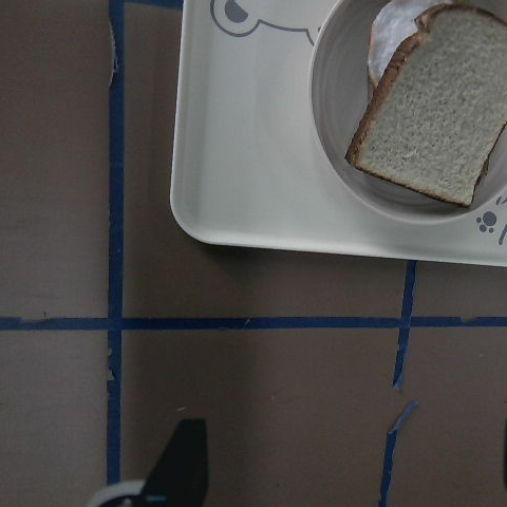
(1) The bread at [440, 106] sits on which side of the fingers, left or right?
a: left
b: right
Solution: b: right
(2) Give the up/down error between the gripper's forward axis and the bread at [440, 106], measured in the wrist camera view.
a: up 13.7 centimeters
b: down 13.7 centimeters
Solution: a: up 13.7 centimeters
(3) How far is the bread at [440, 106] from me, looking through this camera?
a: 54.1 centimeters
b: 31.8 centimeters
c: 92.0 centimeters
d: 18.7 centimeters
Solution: b: 31.8 centimeters
